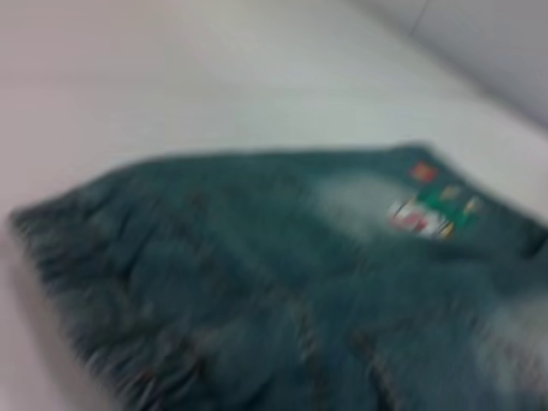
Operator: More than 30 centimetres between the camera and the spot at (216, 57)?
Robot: yes
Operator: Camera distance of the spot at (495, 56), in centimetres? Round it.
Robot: 101 centimetres
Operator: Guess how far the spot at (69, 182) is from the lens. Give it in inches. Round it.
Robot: 14 inches
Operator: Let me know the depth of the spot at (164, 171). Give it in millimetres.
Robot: 398 millimetres
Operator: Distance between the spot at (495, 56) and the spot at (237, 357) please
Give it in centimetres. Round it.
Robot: 94 centimetres
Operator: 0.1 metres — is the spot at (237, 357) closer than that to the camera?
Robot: no
